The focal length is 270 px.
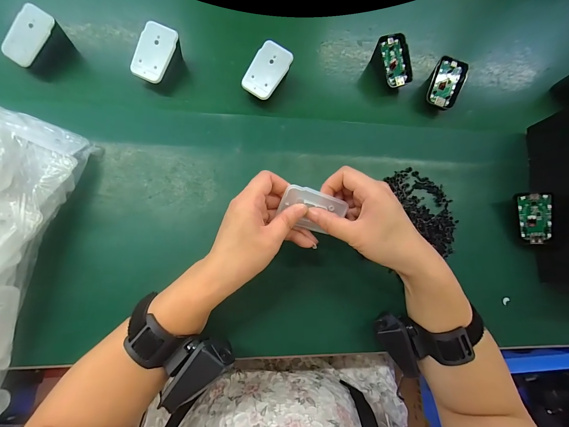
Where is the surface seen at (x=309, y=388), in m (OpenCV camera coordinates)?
(0.034, 0.238, 0.361)

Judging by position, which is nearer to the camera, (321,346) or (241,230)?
(241,230)

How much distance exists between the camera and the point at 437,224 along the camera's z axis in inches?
13.52

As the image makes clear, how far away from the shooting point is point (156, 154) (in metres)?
0.329

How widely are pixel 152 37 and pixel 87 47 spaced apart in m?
0.108

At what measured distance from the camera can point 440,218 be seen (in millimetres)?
349

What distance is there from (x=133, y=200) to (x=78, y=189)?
0.059m

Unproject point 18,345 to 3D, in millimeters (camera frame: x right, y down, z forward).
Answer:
(-265, 132, 265)

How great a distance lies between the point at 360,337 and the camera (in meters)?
0.297

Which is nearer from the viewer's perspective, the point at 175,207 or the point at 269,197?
the point at 269,197

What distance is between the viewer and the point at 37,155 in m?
0.268

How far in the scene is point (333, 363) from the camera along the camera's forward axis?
17.04 inches

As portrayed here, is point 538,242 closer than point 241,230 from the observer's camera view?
No

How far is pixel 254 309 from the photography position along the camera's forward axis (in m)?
0.308

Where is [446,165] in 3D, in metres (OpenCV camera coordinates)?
(0.227, -0.067, 0.372)

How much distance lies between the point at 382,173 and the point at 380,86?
14.8 centimetres

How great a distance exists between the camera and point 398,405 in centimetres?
41.6

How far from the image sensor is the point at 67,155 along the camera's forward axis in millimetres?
285

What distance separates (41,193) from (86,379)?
0.181 m

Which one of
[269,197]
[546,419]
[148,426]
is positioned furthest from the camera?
[546,419]

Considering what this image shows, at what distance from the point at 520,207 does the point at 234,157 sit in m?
0.384

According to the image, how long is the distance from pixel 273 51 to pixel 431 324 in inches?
14.08

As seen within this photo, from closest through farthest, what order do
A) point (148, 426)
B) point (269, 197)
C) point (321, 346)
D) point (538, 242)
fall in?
point (269, 197), point (321, 346), point (538, 242), point (148, 426)
